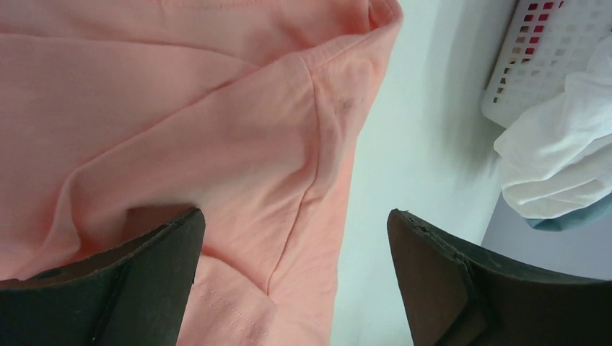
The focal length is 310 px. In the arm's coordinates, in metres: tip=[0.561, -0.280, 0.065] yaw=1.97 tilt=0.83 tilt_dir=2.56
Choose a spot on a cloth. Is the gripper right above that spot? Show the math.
Cloth: pixel (183, 104)
Spot straight below the gripper: (258, 187)
Error right in the image ≈ -0.033 m
Error up in the image ≈ 0.051 m
Image right, in the arm's axes = (cos(yaw), sin(yaw)) = (cos(1.97), sin(1.97)) = (-0.389, 0.921)
Image up, in the arm's axes = (-sin(yaw), cos(yaw)) = (-0.921, -0.389)
Move = error right × image right + error up × image up = -0.033 × (-0.389, 0.921) + 0.051 × (-0.921, -0.389) = (-0.034, -0.050) m
Target = tip + move = (0.561, -0.280) + (-0.034, -0.050) = (0.527, -0.330) m
Distance to move = √((-0.034)² + (-0.050)²) = 0.060 m
Lined up (within 0.02 m)? 0.060 ≥ 0.02, so no
